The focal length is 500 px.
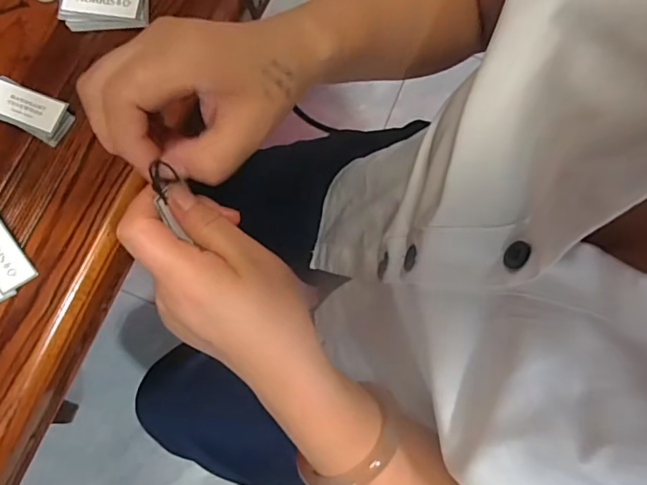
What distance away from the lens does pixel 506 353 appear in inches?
8.55

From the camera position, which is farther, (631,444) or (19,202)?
(19,202)

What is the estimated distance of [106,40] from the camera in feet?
1.206

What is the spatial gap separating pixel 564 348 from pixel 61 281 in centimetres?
29.6

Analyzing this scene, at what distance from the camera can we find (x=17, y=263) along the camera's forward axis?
12.66 inches

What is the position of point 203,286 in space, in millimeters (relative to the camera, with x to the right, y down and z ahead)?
(-56, 20, 228)

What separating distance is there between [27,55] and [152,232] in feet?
0.774

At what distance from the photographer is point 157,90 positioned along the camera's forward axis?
8.38 inches

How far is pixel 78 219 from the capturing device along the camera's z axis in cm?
33.7

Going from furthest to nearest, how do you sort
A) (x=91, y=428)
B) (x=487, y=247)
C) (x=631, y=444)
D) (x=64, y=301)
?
(x=91, y=428), (x=64, y=301), (x=487, y=247), (x=631, y=444)

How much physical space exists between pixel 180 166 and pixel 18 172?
185 mm

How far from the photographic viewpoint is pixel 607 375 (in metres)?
0.192

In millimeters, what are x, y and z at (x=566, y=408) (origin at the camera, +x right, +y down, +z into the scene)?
(90, 62, 196)

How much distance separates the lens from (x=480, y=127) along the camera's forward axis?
0.798 ft

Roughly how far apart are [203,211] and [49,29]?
0.238m

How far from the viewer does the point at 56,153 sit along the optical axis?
1.131ft

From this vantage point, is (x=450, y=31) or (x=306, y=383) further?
(x=450, y=31)

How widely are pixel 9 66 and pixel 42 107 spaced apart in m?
0.053

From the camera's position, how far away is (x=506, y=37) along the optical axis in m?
0.248

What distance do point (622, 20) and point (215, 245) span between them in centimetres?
19.3

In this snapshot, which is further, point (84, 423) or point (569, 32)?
point (84, 423)

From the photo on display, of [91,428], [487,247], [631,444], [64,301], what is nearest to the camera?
[631,444]

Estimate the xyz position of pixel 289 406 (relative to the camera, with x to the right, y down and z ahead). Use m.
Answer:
(-0.019, 0.084, 0.255)
